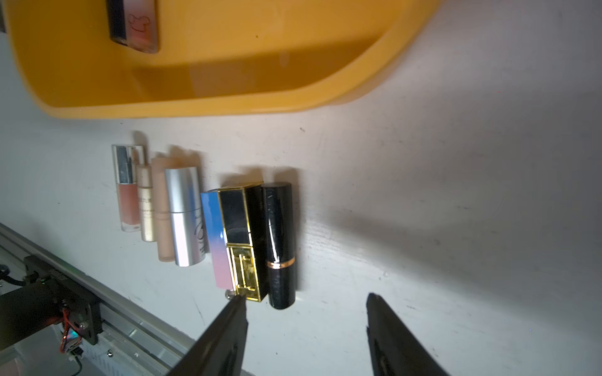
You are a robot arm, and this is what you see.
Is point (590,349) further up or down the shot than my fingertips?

down

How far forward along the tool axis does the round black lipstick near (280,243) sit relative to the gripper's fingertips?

approx. 1.7 inches

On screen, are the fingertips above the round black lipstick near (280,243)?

no

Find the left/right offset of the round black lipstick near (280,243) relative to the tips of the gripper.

left: 0.6 inches

